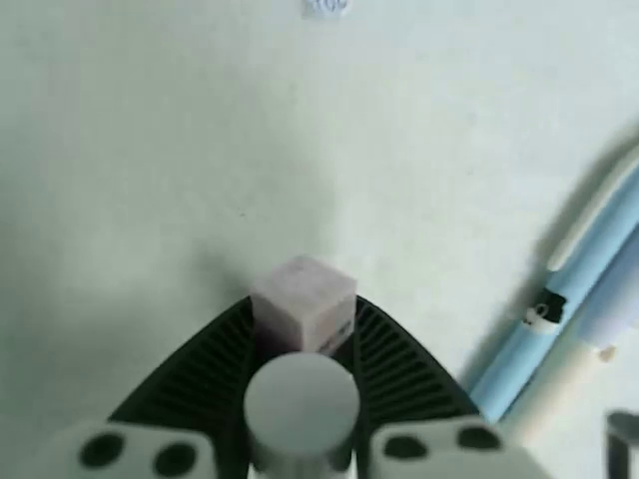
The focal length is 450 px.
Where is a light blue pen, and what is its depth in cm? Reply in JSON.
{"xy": [595, 239], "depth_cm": 14.4}
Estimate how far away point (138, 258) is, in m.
0.14
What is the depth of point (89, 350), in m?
0.15
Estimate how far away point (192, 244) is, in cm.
14.4
